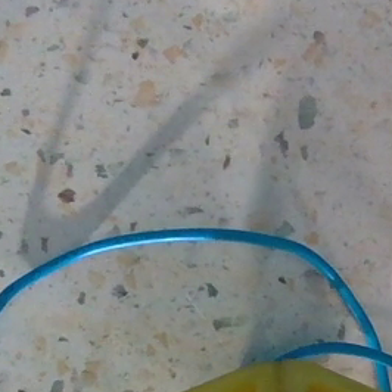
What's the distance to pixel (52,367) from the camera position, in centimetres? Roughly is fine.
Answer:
9 centimetres
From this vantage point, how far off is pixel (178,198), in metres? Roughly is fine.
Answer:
0.09 metres
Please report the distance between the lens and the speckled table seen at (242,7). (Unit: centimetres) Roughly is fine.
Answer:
9 centimetres
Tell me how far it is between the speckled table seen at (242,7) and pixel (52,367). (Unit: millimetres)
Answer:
66 millimetres
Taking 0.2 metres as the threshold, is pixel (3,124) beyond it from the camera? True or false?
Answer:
false
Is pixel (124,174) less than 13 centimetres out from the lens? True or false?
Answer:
true
